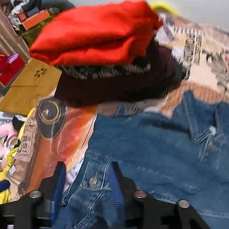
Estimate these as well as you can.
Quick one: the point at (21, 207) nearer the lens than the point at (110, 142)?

yes

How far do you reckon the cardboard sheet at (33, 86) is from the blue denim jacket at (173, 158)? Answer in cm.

roughly 66.4 cm

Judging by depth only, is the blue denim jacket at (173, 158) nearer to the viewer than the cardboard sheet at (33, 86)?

yes

